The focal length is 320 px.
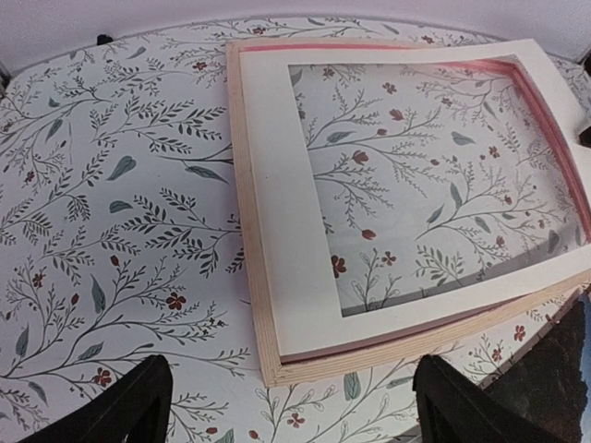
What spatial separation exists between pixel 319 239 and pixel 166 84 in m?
0.230

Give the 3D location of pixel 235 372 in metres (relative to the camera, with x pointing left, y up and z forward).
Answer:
(0.041, -0.114, 0.209)

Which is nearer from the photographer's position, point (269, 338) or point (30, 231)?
point (269, 338)

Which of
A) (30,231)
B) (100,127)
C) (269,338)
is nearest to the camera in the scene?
(269,338)

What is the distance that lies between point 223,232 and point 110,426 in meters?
0.196

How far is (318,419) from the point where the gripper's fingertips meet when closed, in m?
0.146

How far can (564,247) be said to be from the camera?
27.1 centimetres

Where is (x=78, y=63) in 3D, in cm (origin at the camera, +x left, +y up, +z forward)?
(27.8, 19.9, 30.9)

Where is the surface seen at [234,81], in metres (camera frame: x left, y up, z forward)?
(0.057, 0.132, 0.284)

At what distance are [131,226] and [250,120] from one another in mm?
144

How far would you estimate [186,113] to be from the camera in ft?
0.940

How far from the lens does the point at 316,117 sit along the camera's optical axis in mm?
296

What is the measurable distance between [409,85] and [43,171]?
413 mm

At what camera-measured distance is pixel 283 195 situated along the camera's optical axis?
0.860 ft

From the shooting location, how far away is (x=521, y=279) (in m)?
0.241

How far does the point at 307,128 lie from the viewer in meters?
0.290

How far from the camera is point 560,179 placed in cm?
30.7

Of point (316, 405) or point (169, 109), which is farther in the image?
point (169, 109)

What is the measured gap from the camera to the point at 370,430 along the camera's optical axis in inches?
7.82

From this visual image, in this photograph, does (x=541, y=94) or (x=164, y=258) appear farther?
(x=541, y=94)

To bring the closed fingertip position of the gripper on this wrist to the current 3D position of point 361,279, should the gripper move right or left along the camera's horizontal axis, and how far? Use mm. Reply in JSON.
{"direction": "right", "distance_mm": 54}

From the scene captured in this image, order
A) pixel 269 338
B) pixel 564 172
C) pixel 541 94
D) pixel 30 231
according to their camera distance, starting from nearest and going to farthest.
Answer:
pixel 269 338 < pixel 30 231 < pixel 564 172 < pixel 541 94

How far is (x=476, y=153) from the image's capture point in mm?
302

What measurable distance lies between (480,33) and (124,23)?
565mm

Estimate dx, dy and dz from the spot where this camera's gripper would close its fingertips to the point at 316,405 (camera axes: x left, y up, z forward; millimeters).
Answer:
(-17, -88, 111)

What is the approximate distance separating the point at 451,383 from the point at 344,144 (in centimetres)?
24.4

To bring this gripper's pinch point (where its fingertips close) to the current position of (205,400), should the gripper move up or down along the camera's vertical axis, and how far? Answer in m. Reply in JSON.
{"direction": "down", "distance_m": 0.083}
